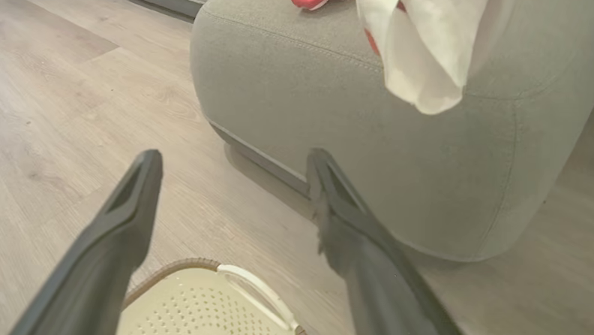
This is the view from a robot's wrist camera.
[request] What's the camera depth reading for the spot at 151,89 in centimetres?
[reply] Maybe 101.9 centimeters.
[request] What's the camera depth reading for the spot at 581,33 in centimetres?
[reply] Maybe 44.9 centimeters.
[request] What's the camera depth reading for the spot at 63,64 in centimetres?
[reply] Maybe 115.0 centimeters.
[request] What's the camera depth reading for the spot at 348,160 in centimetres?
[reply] Maybe 50.4 centimeters.
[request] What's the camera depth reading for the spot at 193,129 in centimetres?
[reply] Maybe 88.2 centimeters.
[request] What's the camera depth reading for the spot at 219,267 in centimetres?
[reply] Maybe 46.1 centimeters.
